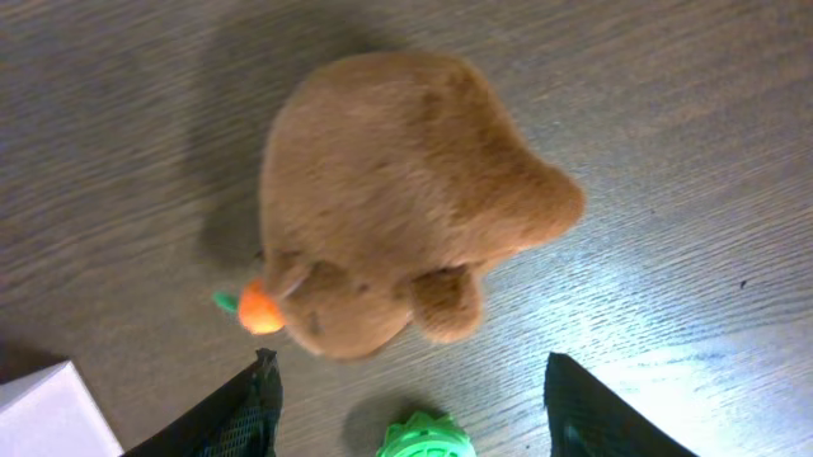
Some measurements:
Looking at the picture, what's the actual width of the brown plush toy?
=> 9.7 cm
